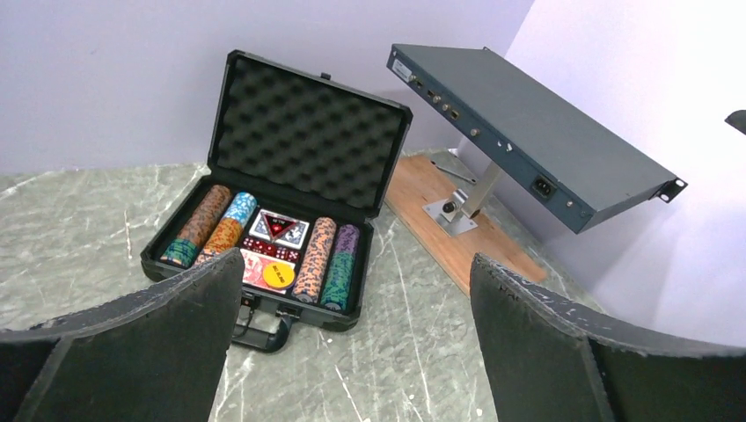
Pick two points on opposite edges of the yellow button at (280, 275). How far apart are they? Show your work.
True span ~ 4.6 cm
Edge pixels: (263, 275), (294, 275)
Span in the image = 294 - 263 = 31 px
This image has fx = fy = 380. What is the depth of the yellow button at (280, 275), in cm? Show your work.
Depth = focal length * true span / span in the image = 380 * 4.6 / 31 = 56.4 cm
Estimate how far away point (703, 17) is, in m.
0.648
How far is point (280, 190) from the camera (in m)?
0.694
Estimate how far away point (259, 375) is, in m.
0.500
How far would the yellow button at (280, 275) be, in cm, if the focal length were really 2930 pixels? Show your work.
Depth = focal length * true span / span in the image = 2930 * 4.6 / 31 = 434.8 cm
